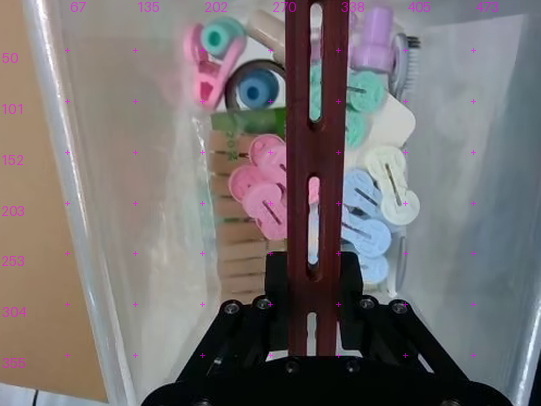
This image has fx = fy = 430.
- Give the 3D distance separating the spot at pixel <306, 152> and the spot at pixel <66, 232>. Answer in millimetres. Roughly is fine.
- ~412 millimetres
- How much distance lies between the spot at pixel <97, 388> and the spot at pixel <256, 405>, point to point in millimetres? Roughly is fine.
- ~482 millimetres
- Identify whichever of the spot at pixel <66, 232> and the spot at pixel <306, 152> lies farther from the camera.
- the spot at pixel <66, 232>
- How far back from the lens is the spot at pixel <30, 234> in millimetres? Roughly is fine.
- ~479 millimetres
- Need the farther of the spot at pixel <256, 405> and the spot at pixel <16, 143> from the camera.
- the spot at pixel <16, 143>
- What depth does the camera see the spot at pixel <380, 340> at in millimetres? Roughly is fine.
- ~140 millimetres
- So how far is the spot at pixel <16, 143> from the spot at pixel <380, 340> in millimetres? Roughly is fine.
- ~458 millimetres
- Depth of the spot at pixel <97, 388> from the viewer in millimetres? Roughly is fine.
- ~509 millimetres
